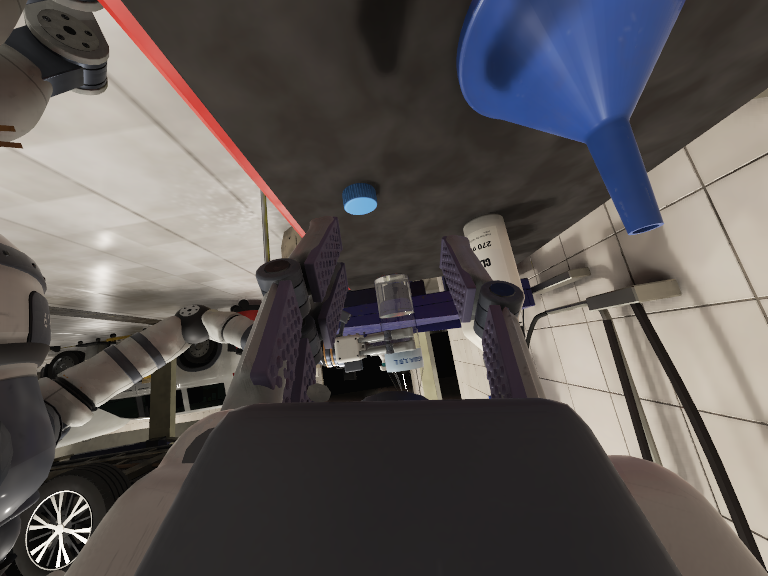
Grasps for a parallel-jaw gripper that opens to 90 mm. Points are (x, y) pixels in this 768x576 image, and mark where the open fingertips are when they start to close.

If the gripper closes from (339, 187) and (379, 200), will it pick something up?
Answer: Yes

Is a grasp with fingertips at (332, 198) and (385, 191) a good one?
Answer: Yes

